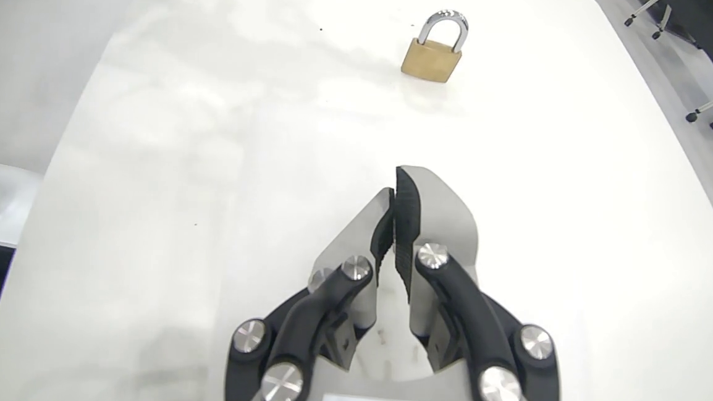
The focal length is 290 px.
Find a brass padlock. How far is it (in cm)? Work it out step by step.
Pixel: (432, 61)
Endpoints: (424, 79), (451, 10)
Size in pixels = sqrt((451 - 424)**2 + (79 - 10)**2) = 74 px
True size ~ 6.0 cm
Distance = focal length * true size / size in pixels = 290 * 6.0 / 74 = 23.5 cm
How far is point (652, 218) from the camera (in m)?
0.262
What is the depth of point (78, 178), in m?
0.160
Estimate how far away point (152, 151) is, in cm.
17.9
